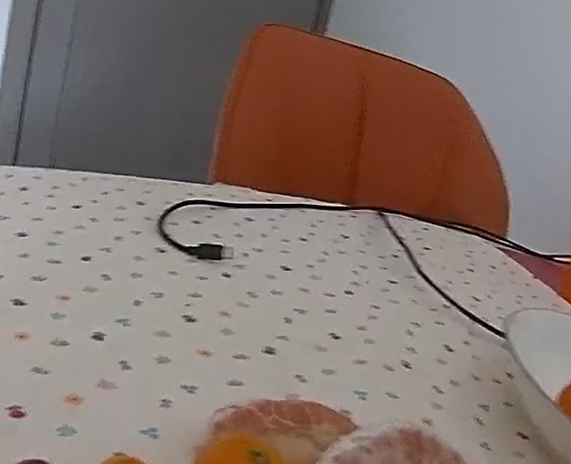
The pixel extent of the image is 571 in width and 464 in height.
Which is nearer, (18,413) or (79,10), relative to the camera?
(18,413)

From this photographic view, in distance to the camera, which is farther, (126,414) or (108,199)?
(108,199)

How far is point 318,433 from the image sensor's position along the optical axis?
25.6cm

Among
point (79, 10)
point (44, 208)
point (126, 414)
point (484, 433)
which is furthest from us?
point (79, 10)

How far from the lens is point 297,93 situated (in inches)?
32.57

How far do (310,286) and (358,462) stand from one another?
0.683 ft

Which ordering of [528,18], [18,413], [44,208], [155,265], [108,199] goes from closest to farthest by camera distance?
1. [18,413]
2. [155,265]
3. [44,208]
4. [108,199]
5. [528,18]

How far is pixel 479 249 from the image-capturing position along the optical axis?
68.9 centimetres

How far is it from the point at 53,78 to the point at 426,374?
1.507m

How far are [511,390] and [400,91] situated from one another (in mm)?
626

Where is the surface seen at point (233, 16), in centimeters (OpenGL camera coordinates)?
(-12.3, 61.5, -179.3)

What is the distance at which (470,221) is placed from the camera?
0.940 meters

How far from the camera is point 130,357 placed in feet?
0.960

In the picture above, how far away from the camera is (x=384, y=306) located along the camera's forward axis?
44.6 cm

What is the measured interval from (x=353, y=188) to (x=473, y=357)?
51.8cm

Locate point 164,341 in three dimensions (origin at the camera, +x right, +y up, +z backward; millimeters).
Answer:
(-59, -54, -316)

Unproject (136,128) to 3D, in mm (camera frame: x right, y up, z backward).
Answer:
(-404, 294, -1786)

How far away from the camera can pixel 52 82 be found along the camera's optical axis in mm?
1624

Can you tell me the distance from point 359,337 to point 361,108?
0.582 m

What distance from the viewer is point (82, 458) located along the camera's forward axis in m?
0.220

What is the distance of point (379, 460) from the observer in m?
0.242

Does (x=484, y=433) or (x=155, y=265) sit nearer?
(x=484, y=433)

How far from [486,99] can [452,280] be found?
3.085 ft
